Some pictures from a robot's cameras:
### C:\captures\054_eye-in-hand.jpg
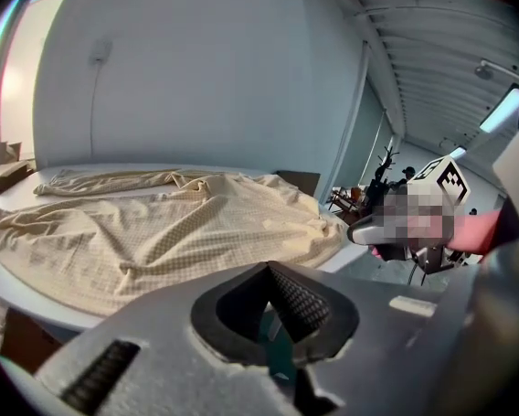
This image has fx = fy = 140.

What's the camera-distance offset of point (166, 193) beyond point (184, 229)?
Approximately 2.9 inches.
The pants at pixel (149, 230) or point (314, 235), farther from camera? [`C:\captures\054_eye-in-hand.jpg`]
Point (314, 235).
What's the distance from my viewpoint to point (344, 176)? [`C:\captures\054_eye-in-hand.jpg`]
Approximately 79.7 inches.
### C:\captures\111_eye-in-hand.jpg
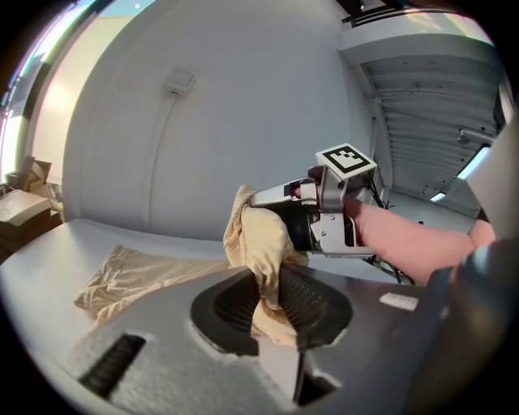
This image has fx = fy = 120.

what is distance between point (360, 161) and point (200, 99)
Approximately 19.5 inches.
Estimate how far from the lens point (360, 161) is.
Approximately 5.4 inches.
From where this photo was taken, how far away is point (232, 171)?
Approximately 17.7 inches.
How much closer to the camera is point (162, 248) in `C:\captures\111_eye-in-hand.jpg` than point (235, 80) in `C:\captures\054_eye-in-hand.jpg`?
10.2 inches.
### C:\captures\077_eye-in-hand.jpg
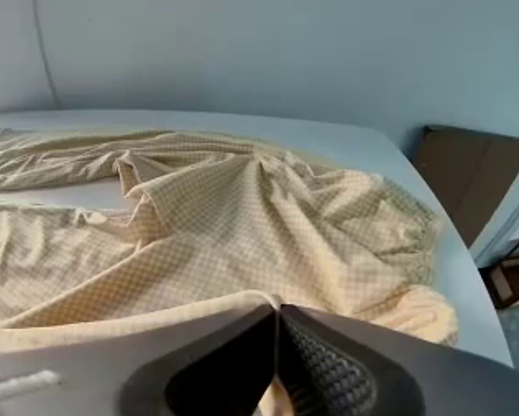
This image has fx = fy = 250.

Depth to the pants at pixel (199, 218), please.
Approximately 10.1 inches.
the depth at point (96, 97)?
Approximately 22.5 inches.
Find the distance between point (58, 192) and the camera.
Approximately 11.7 inches.
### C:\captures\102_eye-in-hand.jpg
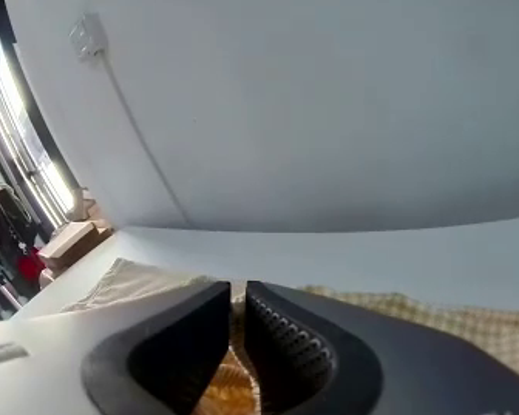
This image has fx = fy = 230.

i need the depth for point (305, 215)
Approximately 16.8 inches.
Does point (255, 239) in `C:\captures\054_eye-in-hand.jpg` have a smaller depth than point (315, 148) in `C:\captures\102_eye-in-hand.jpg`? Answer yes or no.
Yes.
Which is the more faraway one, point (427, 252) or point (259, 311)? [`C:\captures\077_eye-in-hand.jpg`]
Point (427, 252).
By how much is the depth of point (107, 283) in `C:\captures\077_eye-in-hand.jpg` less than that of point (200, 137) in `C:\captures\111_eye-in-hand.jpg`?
6.4 inches.
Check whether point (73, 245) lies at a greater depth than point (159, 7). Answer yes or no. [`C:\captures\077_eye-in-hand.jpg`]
No.
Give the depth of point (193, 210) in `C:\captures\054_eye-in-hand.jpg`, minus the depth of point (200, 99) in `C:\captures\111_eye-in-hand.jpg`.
-2.7 inches.
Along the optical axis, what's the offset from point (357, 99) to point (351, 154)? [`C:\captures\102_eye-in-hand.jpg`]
Approximately 1.9 inches.
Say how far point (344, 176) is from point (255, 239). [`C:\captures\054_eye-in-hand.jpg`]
Approximately 92.7 inches.
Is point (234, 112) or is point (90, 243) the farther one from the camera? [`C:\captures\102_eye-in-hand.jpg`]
Point (90, 243).
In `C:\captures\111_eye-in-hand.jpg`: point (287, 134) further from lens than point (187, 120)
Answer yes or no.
Yes.
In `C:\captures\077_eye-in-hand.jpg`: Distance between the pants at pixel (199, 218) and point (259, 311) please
Approximately 6.7 inches.
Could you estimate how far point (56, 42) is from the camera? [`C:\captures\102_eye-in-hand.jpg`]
Approximately 15.7 inches.
